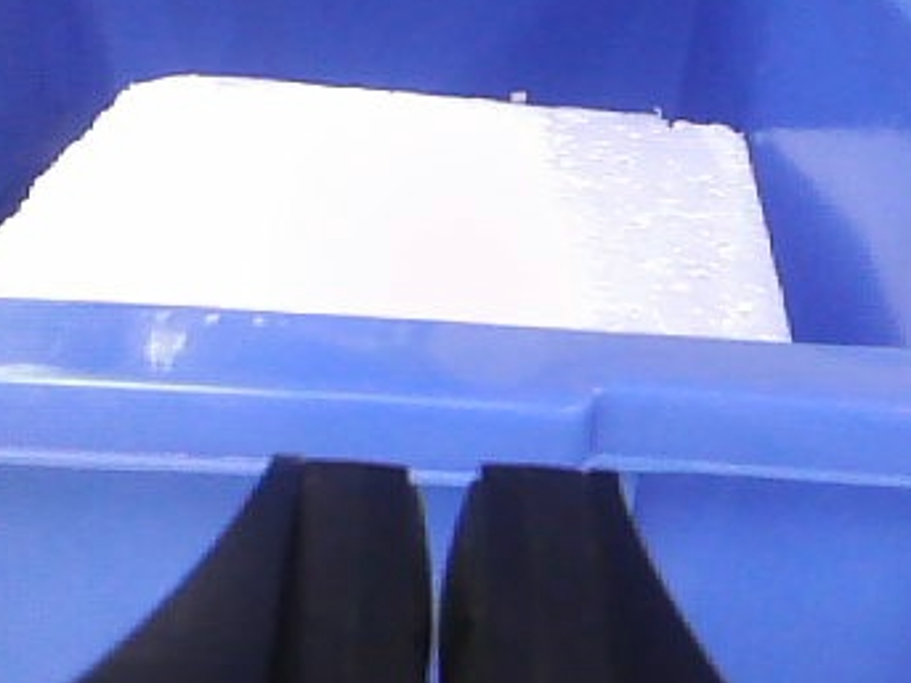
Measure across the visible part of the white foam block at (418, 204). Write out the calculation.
Physical span ≈ 24.5 cm
Endpoints: (39, 183), (762, 224)
Span in the image = sqrt((762 - 39)^2 + (224 - 183)^2) = 724 px
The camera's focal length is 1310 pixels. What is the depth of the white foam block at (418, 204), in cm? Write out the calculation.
Distance from the camera = focal length * physical span / span in the image = 1310 * 24.5 / 724 = 44.3 cm
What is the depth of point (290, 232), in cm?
41.5
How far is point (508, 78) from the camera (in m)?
0.642
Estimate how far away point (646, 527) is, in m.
0.214
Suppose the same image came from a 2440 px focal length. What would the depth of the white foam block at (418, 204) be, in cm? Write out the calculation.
Distance from the camera = focal length * physical span / span in the image = 2440 * 24.5 / 724 = 82.6 cm
